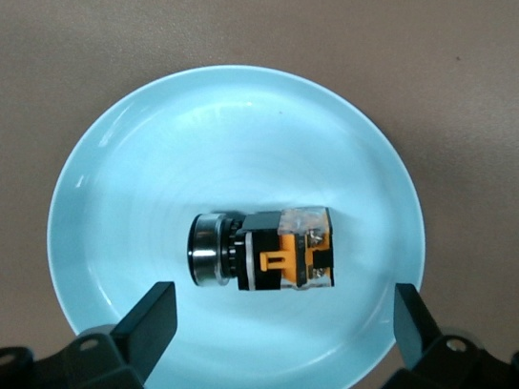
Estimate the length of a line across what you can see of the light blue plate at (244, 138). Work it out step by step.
True size: about 18.2 cm
Edges: (49, 227), (422, 227)
Size in pixels = 422 - 49 = 373 px
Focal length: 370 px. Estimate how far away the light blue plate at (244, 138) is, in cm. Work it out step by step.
Depth = focal length * true size / size in pixels = 370 * 18.2 / 373 = 18.1 cm
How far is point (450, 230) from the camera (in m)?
0.20
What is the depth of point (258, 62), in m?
0.19
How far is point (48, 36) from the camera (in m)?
0.18
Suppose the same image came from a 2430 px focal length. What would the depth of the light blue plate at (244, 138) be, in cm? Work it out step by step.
Depth = focal length * true size / size in pixels = 2430 * 18.2 / 373 = 118.6 cm
